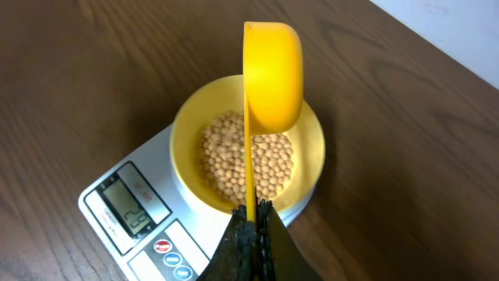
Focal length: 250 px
(1) Set the gripper width for the display: how wide is it (centimetres)? No need to be exact.
Solution: 2 centimetres
(2) What's the straight distance from the display at (132, 214) over to the bowl at (217, 98)?
(A) 26 centimetres
(B) 13 centimetres
Solution: B
(3) Please estimate the real-world length of the display, taking its longest visible dimension.
(A) 5 centimetres
(B) 9 centimetres
(C) 3 centimetres
Solution: A
